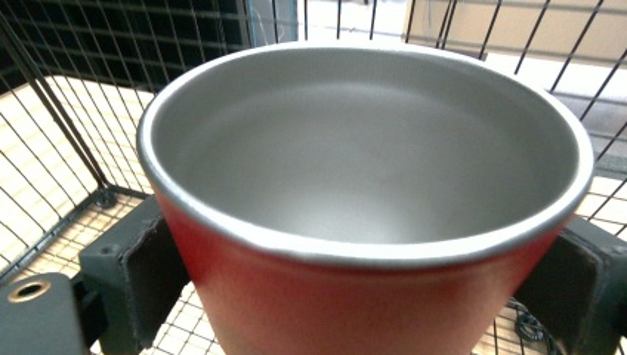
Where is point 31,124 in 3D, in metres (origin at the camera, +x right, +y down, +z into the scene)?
(-0.298, -0.055, 0.339)

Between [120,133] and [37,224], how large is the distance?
0.392 feet

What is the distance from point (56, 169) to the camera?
0.285 m

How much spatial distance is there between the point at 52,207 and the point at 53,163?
7.7cm

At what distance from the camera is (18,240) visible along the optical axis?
0.227m

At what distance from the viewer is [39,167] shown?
28.8 cm

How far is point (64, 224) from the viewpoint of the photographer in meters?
0.232

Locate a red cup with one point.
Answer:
[355,222]

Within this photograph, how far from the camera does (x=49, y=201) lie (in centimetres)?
23.3

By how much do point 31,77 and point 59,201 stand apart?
10.1cm

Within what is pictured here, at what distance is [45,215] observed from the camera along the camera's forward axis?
24.5cm

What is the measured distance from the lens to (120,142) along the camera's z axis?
0.308 m

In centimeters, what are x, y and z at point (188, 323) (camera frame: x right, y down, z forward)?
(-7.1, 8.3, 18.2)

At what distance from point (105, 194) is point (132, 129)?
0.326 feet

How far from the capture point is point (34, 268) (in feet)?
0.688
